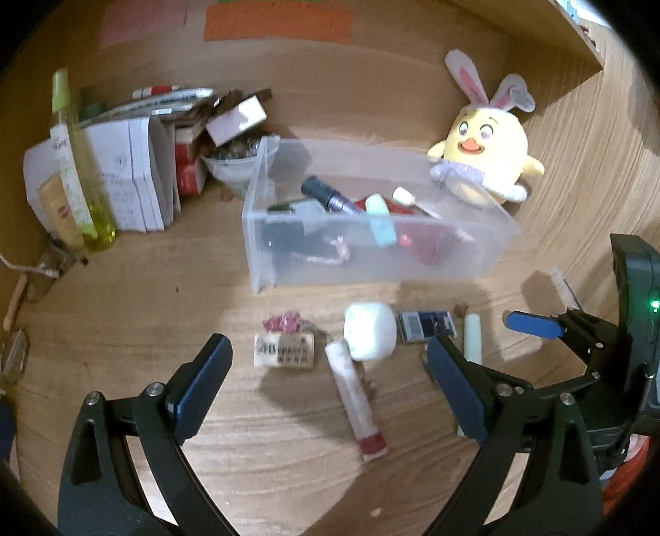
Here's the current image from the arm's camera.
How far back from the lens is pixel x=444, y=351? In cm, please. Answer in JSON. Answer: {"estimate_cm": 9.3}
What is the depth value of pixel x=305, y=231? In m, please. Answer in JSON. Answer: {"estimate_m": 0.168}
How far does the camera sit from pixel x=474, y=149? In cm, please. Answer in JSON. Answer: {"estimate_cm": 30.6}
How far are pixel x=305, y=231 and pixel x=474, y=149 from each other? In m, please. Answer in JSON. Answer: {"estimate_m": 0.312}
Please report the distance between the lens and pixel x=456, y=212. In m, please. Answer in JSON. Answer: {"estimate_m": 0.307}
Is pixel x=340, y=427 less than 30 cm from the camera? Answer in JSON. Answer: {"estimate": true}
